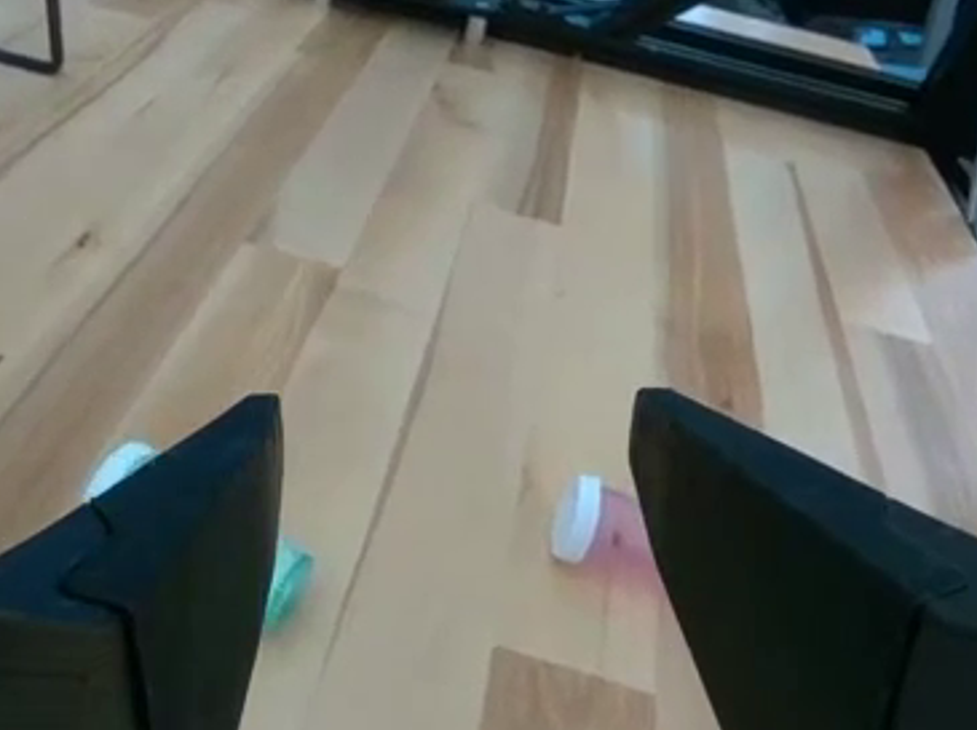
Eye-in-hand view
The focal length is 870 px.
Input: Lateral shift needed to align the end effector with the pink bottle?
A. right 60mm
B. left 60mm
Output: A
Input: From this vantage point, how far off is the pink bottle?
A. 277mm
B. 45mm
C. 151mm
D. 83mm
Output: A
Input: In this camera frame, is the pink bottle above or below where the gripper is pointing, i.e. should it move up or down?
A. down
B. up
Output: A
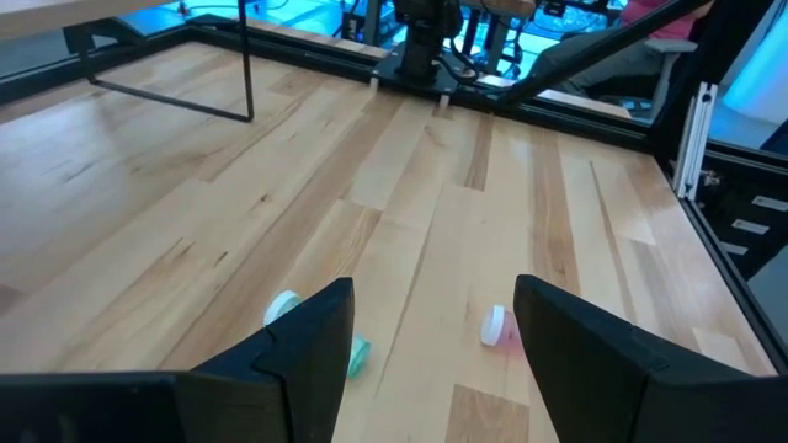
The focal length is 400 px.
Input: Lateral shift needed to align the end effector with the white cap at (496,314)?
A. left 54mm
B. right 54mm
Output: B
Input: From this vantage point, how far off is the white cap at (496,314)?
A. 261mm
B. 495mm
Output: A
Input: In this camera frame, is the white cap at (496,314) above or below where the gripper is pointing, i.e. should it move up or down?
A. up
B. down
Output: B
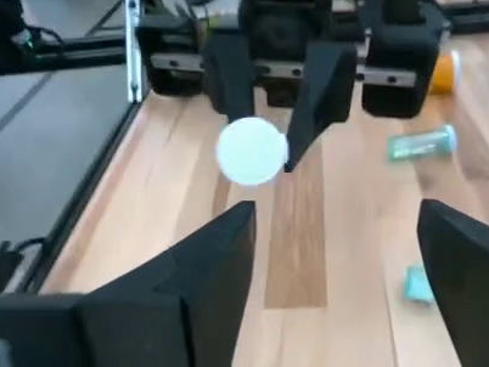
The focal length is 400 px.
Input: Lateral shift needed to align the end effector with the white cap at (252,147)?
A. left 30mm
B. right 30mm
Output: A
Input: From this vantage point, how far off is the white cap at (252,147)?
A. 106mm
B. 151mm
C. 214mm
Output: B
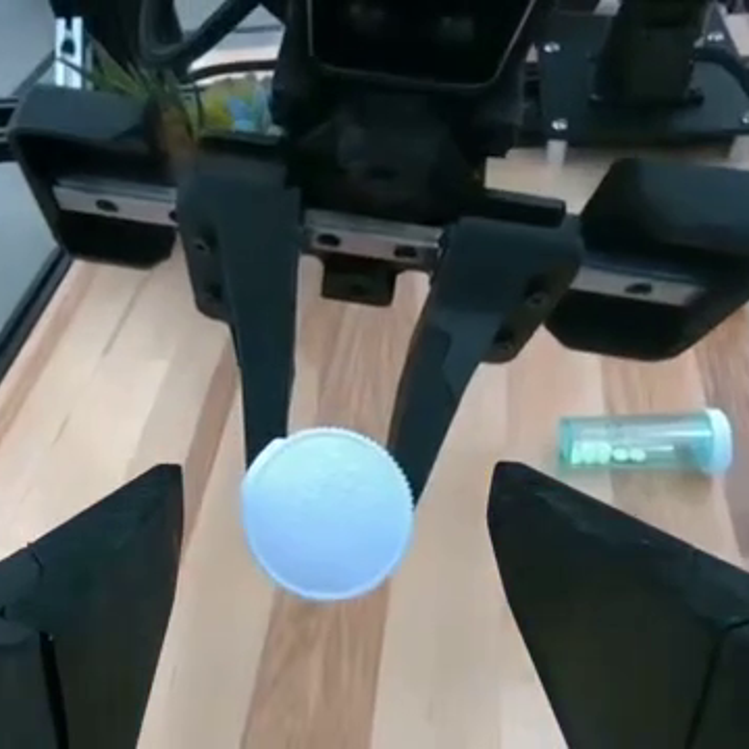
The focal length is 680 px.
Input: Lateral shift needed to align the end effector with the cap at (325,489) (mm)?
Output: Left 3mm
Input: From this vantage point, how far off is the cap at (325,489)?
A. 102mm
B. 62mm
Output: A
